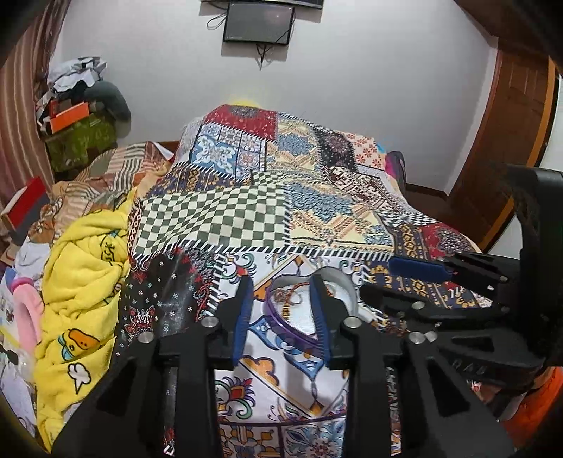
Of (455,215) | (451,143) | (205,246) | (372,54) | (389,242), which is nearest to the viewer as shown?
(205,246)

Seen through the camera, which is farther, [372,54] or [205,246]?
[372,54]

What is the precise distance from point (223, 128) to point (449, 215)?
7.052ft

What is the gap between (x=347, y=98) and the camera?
1.265 m

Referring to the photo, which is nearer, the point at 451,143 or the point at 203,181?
the point at 203,181

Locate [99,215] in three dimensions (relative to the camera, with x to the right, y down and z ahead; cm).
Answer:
(-37.4, -2.3, 32.5)

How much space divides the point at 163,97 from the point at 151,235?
137.1cm

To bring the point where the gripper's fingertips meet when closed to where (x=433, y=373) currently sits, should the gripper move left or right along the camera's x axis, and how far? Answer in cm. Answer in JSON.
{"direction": "right", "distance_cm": 5.6}

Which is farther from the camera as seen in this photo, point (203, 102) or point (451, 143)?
point (451, 143)

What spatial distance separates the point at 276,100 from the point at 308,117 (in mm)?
251

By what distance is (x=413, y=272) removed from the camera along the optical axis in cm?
15.4

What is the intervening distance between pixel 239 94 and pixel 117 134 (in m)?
1.020

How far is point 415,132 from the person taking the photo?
56.25 inches

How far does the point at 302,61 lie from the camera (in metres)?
1.080

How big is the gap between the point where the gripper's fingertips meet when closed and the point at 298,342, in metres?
0.097

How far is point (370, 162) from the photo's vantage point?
0.726 meters

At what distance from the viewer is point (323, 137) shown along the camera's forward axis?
0.724 meters

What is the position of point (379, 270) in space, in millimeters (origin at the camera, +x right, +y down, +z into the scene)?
(144, 64, 293)

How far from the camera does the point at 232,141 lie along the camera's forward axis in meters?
0.588

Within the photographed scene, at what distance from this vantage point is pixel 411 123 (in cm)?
137.4

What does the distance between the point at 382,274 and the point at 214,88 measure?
1432 millimetres

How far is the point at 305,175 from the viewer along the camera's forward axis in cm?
59.5

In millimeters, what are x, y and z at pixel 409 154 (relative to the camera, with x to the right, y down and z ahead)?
(1107, -637, 1576)

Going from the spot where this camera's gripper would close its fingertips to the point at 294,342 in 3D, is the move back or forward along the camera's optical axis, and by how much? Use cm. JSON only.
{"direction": "forward", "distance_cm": 6.0}

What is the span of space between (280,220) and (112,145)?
1.640m

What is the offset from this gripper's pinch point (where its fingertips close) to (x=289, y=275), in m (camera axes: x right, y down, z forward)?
(0.008, 0.017, 0.095)

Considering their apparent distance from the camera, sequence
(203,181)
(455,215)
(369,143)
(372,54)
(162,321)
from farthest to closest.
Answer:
(455,215) → (372,54) → (369,143) → (203,181) → (162,321)
